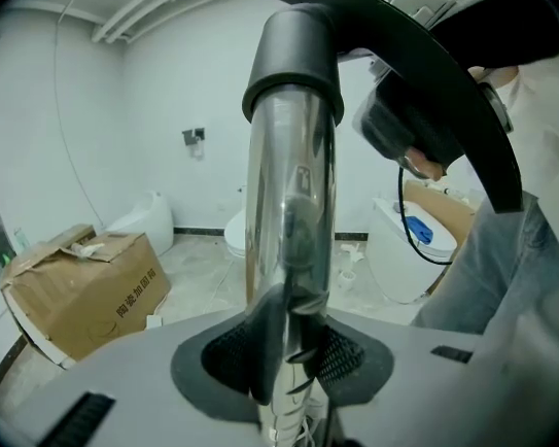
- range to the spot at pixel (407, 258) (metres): 0.67
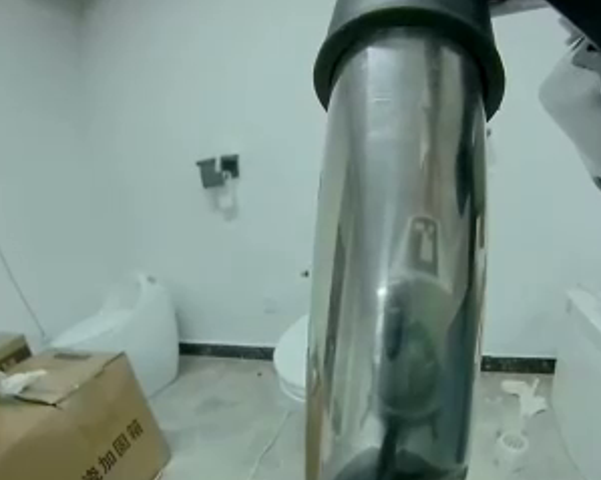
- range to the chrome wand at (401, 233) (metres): 0.07
